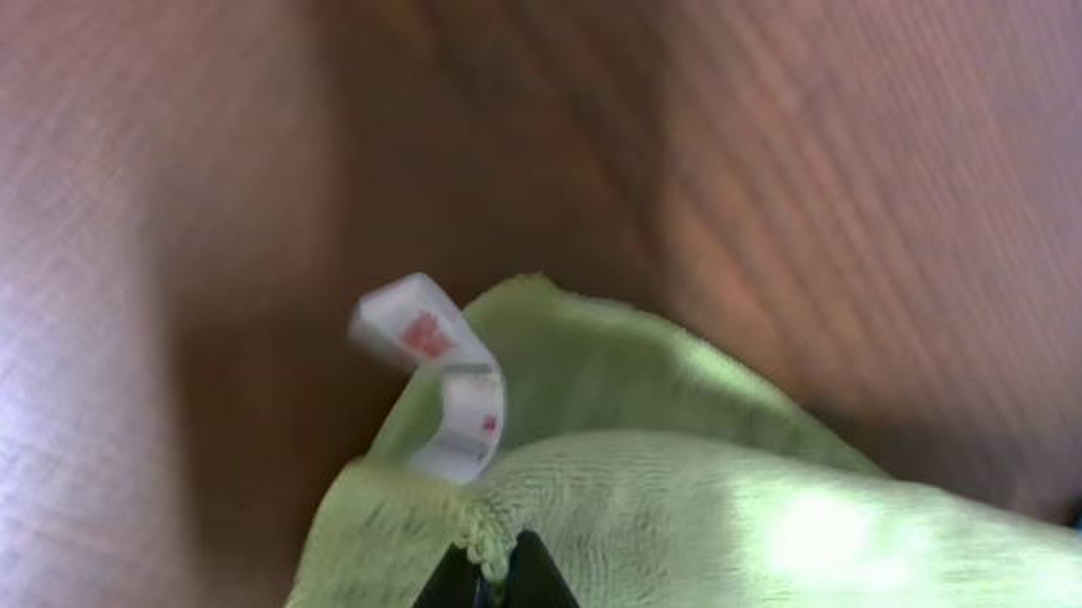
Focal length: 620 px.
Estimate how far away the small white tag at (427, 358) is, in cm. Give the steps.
Physical size ~ 4.7 cm
Edges: (395, 284), (479, 474)
Size in pixels = sqrt((479 - 395)**2 + (474 - 284)**2) = 208 px
Depth = focal length * physical size / size in pixels = 620 * 4.7 / 208 = 14.0 cm
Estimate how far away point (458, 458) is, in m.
0.141
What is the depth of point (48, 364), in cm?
10.5
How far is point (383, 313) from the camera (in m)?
0.130
